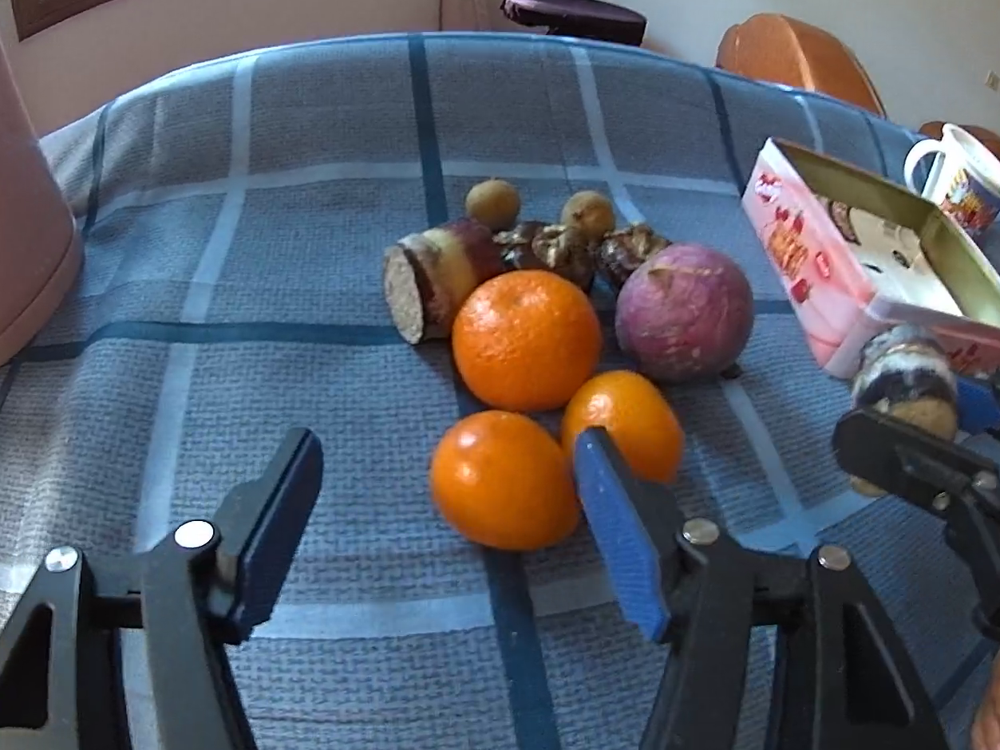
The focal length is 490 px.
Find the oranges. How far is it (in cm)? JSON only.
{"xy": [524, 398], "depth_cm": 14.3}
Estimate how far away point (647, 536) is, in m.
0.072
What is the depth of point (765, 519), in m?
0.127
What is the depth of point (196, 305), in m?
0.180
